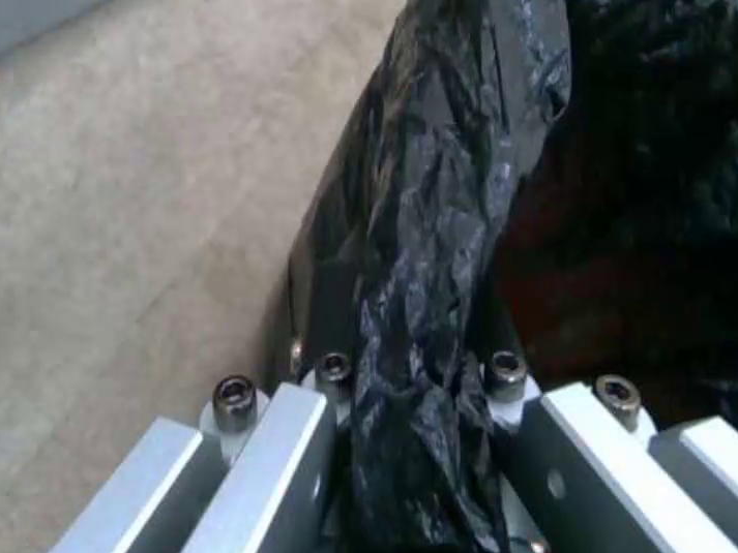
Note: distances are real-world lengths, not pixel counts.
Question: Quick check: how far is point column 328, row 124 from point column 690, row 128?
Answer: 32.3 cm.

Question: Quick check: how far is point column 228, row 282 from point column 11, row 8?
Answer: 20.0 cm.

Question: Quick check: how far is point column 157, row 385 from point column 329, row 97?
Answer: 25.6 cm.

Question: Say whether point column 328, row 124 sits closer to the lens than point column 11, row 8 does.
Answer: No.

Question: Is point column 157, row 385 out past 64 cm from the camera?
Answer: No.

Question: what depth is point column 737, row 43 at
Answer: 16.9 cm.

